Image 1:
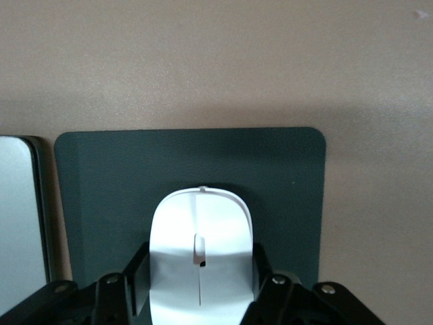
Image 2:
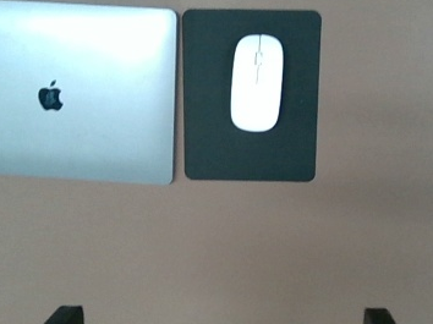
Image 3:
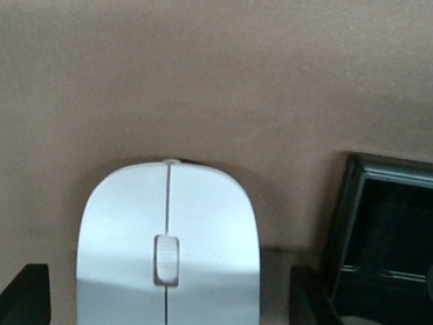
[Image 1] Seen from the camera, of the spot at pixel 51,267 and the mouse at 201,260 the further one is the spot at pixel 51,267.
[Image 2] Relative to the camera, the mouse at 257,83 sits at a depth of 22.2 inches.
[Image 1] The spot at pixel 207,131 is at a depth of 6.0 inches.
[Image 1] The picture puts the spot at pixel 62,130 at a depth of 6.2 inches.
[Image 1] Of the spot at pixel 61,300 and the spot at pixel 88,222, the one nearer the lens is the spot at pixel 61,300.
